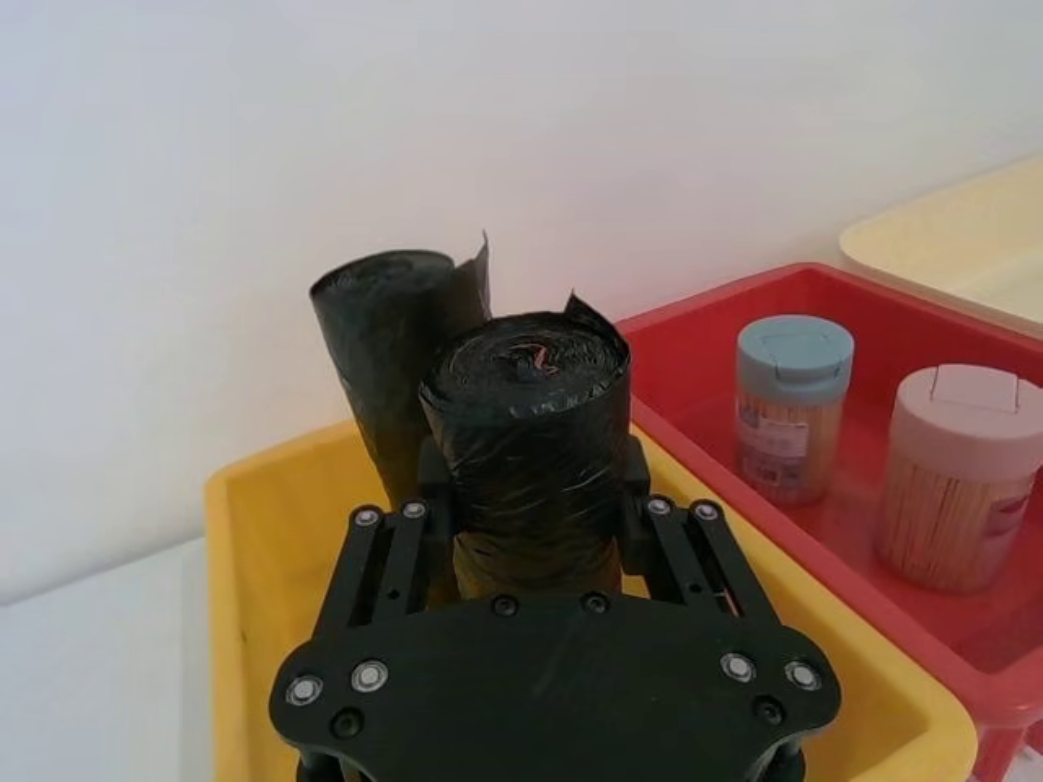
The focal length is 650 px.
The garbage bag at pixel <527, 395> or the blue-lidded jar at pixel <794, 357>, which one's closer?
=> the garbage bag
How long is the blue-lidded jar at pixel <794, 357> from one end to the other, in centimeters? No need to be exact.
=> 9 cm
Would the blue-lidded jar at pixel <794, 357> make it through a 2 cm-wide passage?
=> nope
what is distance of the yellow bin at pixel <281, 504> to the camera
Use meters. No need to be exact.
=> 0.30 m
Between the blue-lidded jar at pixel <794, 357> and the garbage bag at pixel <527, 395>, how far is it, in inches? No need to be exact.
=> 7 in
